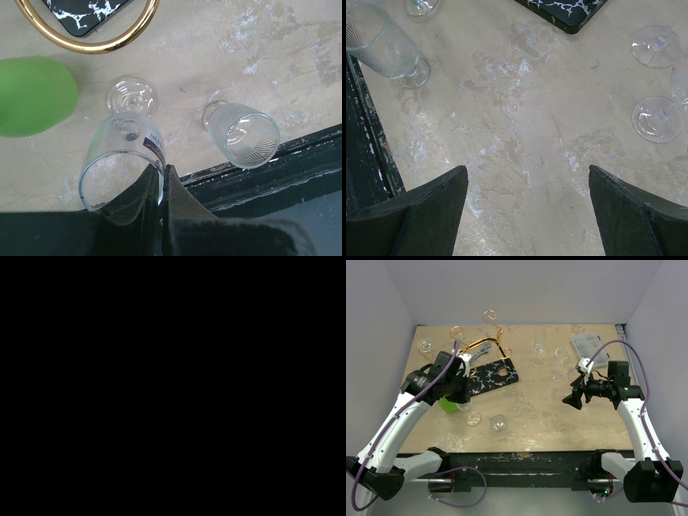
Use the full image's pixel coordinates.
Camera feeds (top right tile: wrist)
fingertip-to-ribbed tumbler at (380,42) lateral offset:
left 17.5 centimetres
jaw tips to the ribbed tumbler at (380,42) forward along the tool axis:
17.9 centimetres
